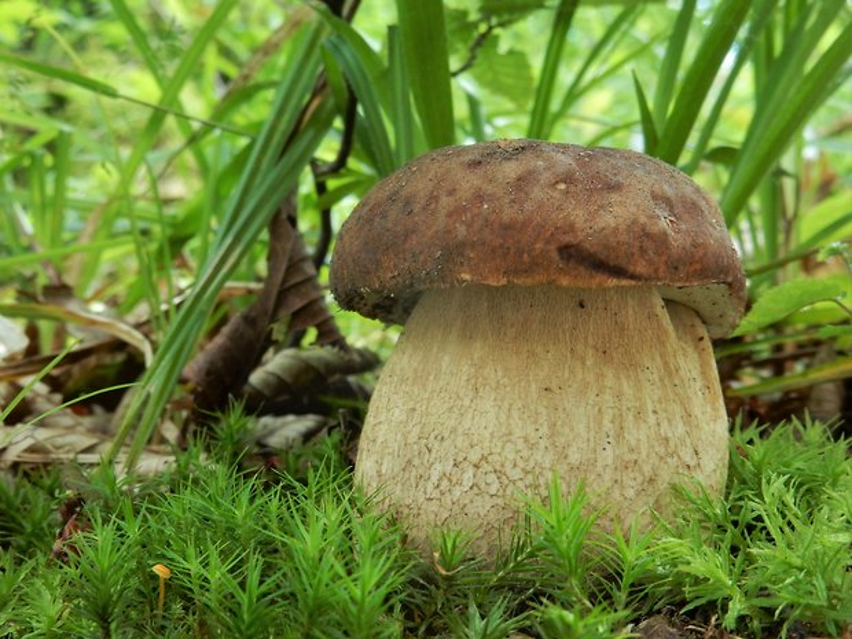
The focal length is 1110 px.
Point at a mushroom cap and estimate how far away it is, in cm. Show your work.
Pixel: (536, 231)
Opposite edges: (342, 227), (726, 231)
Size in pixels = sqrt((726 - 342)^2 + (231 - 227)^2) = 384 px
Physical size ≈ 8.6 cm
Distance = focal length * physical size / size in pixels = 1110 * 8.6 / 384 = 24.9 cm
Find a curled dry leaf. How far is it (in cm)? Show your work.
Pixel: (265, 311)
Opposite edges: (199, 410), (307, 250)
Size in pixels = sqrt((307 - 199)^2 + (410 - 250)^2) = 193 px
Physical size ≈ 6.0 cm
Distance = focal length * physical size / size in pixels = 1110 * 6.0 / 193 = 34.5 cm
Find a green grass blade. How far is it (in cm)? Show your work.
Pixel: (237, 235)
Opposite edges: (113, 458), (319, 25)
Size in pixels = sqrt((319 - 113)^2 + (458 - 25)^2) = 480 px
Physical size ≈ 13.9 cm
Distance = focal length * physical size / size in pixels = 1110 * 13.9 / 480 = 32.1 cm
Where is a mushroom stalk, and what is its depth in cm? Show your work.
Pixel: (540, 407)
Opposite edges: (364, 432), (716, 379)
Size in pixels = sqrt((716 - 364)^2 + (432 - 379)^2) = 356 px
Physical size ≈ 8.5 cm
Distance = focal length * physical size / size in pixels = 1110 * 8.5 / 356 = 26.5 cm
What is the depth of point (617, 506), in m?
0.258
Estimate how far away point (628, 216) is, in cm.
24.4
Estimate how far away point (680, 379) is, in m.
0.274
